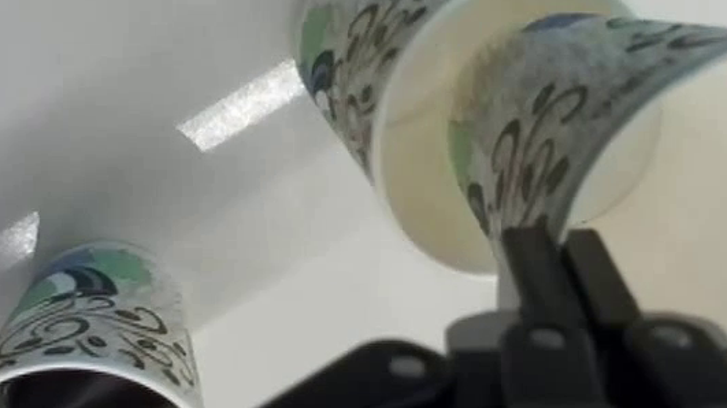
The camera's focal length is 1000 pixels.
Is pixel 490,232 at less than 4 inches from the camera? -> no
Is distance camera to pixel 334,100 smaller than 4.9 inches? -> no
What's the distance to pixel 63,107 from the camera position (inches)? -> 14.4 inches
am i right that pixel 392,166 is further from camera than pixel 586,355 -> yes
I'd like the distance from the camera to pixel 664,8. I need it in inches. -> 14.9 inches
